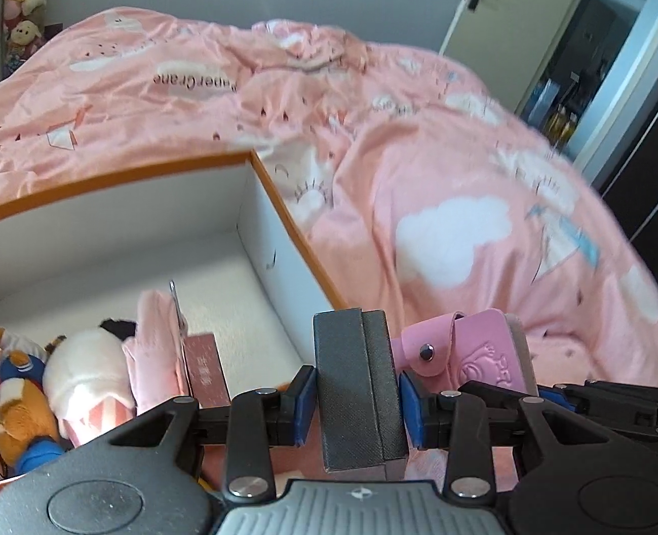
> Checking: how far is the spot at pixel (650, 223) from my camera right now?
1399 mm
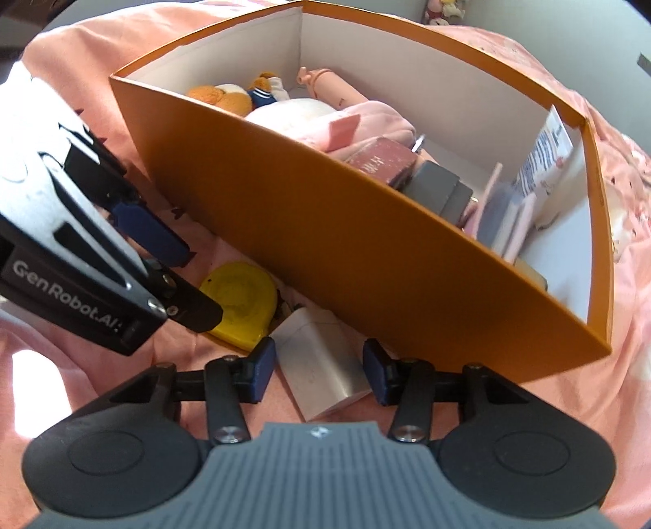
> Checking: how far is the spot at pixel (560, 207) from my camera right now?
160 mm
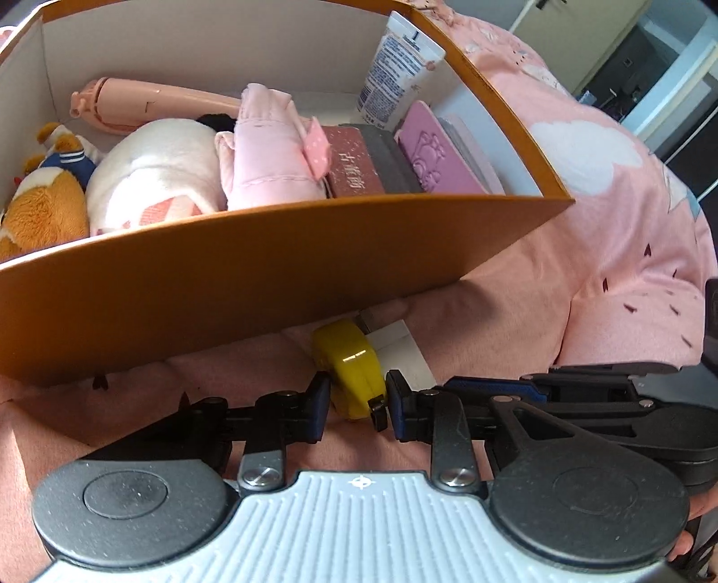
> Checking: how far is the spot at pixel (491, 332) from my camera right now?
218 mm
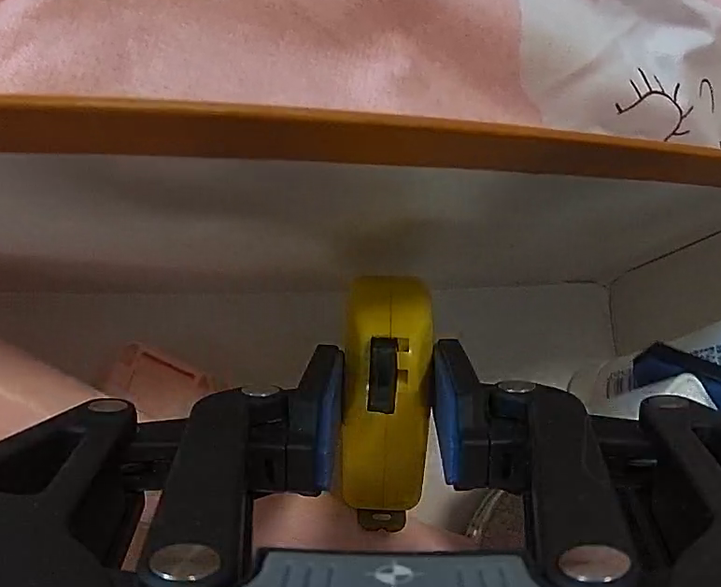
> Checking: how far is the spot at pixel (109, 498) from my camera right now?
85 mm
